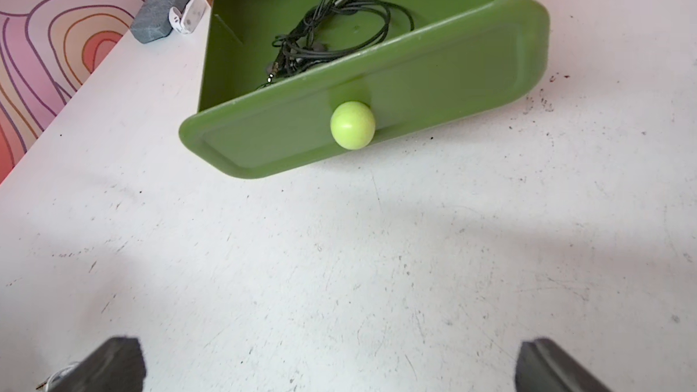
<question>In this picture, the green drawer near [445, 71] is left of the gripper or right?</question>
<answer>right</answer>
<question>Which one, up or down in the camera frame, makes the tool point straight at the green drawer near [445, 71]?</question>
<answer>up</answer>
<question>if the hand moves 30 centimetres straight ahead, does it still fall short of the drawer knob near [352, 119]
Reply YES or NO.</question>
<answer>NO</answer>
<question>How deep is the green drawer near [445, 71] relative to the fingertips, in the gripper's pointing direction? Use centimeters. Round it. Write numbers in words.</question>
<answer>thirteen centimetres</answer>
